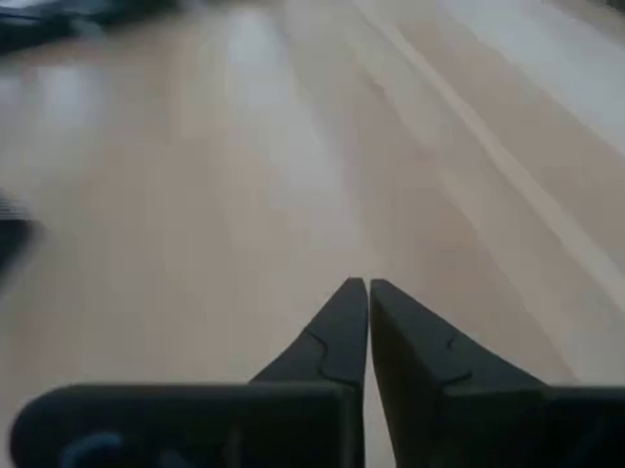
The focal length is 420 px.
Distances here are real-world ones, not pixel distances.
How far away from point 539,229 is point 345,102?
155 millimetres

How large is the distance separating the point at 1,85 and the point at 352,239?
0.396 meters

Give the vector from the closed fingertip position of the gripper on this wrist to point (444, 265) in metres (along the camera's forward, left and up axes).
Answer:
(0.086, -0.046, 0.004)

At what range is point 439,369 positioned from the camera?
63mm

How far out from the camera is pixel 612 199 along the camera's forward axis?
7.82 inches

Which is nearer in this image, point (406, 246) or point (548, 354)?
point (548, 354)

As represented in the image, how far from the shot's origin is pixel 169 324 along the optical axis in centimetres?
20.4

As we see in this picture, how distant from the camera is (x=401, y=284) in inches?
7.60

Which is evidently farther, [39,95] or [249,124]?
[39,95]

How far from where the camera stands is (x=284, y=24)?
0.384 m

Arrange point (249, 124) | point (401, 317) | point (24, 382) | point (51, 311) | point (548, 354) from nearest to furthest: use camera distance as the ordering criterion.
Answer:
point (401, 317)
point (548, 354)
point (24, 382)
point (51, 311)
point (249, 124)

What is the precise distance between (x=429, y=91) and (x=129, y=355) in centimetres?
23.6

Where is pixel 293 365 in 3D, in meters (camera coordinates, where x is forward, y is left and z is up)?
(0.064, 0.003, -0.020)

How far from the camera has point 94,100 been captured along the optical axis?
359 millimetres

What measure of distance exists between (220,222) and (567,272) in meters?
0.174

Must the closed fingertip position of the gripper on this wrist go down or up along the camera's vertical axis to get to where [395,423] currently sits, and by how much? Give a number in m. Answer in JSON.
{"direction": "down", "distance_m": 0.020}

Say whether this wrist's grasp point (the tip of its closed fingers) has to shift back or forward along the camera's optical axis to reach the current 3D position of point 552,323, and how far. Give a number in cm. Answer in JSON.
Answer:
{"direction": "forward", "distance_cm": 5.8}

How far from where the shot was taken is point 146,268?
0.230m

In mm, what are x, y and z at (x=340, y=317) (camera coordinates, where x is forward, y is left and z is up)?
(82, -5, -16)

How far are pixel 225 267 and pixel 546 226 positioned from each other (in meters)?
0.158

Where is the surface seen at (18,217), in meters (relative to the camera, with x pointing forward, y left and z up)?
(0.259, 0.175, 0.010)

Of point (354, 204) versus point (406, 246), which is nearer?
point (406, 246)

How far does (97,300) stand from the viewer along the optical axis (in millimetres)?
222

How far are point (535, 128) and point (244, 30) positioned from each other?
274 millimetres

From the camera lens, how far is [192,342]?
0.640ft

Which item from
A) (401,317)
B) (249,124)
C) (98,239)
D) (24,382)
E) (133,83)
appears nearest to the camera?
(401,317)

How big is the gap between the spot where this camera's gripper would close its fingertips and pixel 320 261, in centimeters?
10.2
